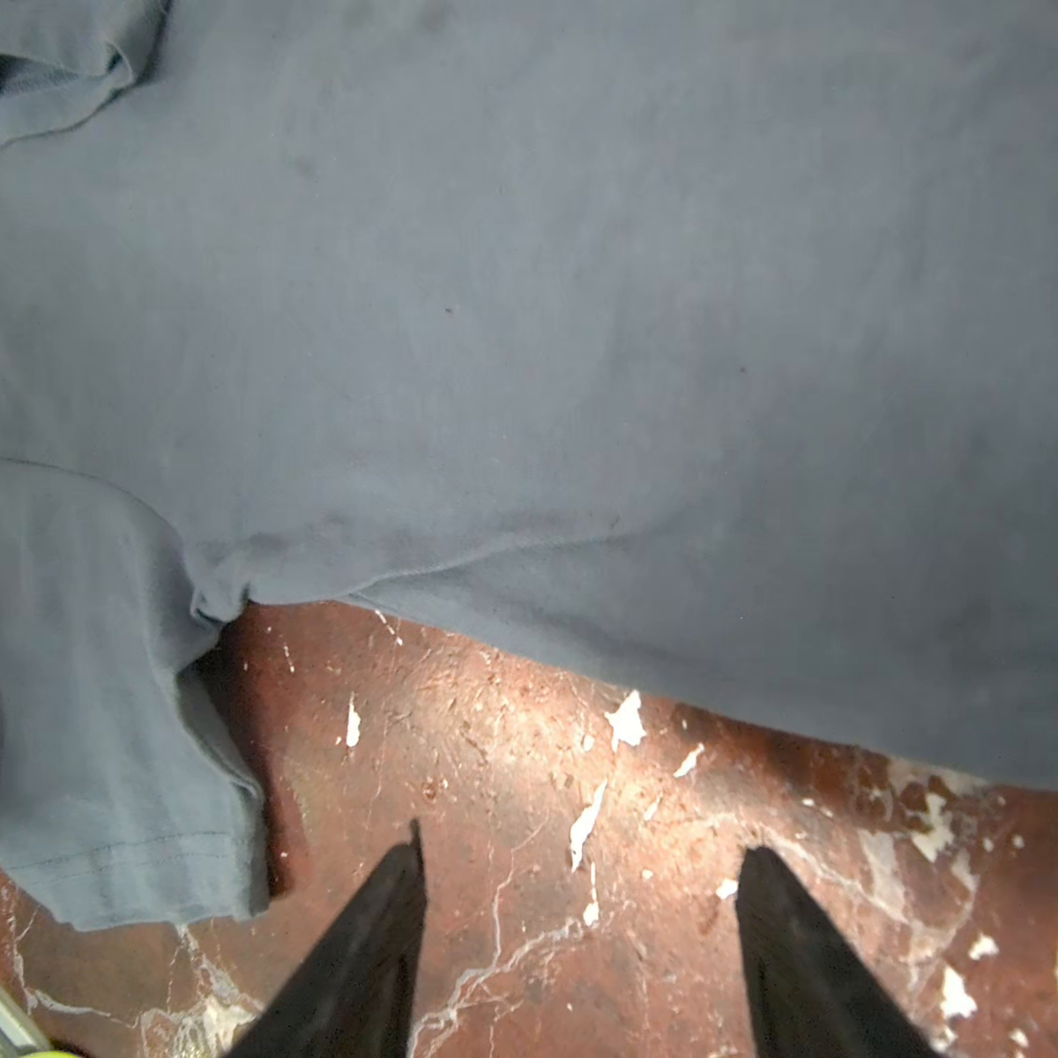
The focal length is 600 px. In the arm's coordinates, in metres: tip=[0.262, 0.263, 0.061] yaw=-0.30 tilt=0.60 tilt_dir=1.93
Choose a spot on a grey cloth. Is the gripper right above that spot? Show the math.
Grey cloth: at (851, 368)
Going straight down, the gripper lands at: (650, 756)
Gap right in the image ≈ 0.044 m
Gap up in the image ≈ 0.082 m
Image right, in the arm's axes = (cos(yaw), sin(yaw)) = (cos(-0.30), sin(-0.30)) = (0.955, -0.296)
Image up, in the arm's axes = (-sin(yaw), cos(yaw)) = (0.296, 0.955)
Move = gap right × image right + gap up × image up = 0.044 × (0.955, -0.296) + 0.082 × (0.296, 0.955) = (0.066, 0.065) m
Target = tip + move = (0.262, 0.263) + (0.066, 0.065) = (0.328, 0.328) m
Distance to move = √(0.066² + 0.065²) = 0.093 m
Lined up (within 0.02 m)? 0.093 ≥ 0.02, so no
